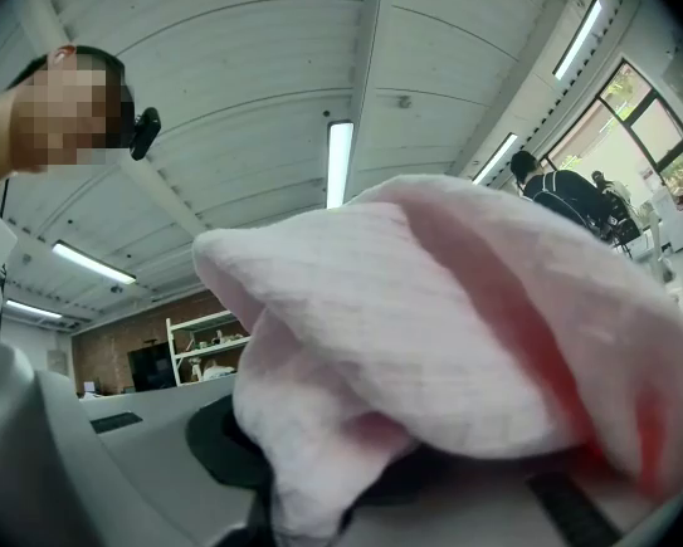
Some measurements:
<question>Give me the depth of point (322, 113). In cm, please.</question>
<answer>around 167.2 cm</answer>
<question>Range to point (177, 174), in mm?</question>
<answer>around 1521 mm</answer>
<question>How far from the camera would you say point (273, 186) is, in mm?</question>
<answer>around 2385 mm</answer>
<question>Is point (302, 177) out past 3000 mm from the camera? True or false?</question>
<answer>false</answer>
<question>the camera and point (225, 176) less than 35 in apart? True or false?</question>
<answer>false</answer>
